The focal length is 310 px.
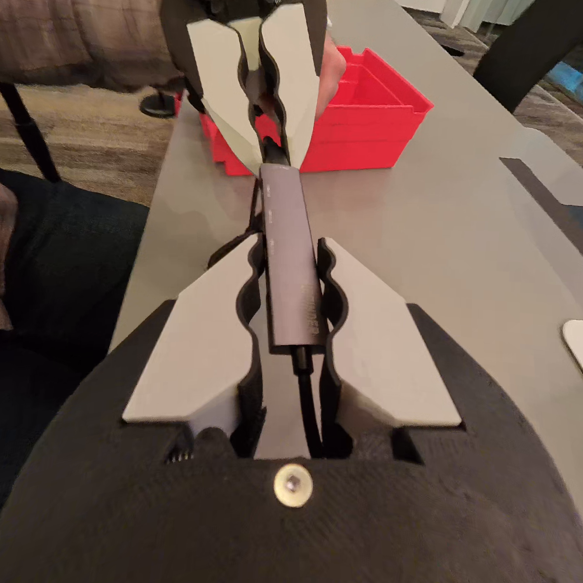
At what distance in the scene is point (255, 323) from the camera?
297 mm

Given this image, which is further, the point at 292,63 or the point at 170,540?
the point at 292,63

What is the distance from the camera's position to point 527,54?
0.938 m

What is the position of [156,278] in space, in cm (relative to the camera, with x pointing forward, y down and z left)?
(30.8, -1.4, 13.3)

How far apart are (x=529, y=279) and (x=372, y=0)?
147.2 cm

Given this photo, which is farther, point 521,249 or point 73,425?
point 521,249

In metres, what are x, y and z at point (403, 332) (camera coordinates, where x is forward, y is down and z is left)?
(0.085, 0.010, -0.030)

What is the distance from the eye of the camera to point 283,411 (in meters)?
0.258

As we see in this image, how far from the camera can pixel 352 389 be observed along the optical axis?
7.1cm

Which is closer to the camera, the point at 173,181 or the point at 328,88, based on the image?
the point at 328,88

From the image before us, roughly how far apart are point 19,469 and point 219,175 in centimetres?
35.4

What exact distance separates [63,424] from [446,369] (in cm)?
8.2

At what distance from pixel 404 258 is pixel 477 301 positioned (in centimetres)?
9.2

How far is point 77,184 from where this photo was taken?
1.324 metres

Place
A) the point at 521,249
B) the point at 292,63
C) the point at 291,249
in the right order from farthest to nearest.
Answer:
the point at 521,249 > the point at 292,63 > the point at 291,249

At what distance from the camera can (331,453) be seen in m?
0.245

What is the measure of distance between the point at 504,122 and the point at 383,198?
1.567ft

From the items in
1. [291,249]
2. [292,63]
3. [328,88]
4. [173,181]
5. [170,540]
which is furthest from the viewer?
[173,181]

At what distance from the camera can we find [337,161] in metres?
0.442

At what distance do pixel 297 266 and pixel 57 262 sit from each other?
0.330 m

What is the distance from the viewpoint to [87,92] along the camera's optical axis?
1.759 m

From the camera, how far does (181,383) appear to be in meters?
0.071

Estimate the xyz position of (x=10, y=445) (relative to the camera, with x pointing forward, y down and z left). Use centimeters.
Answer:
(25.7, 11.9, 22.2)
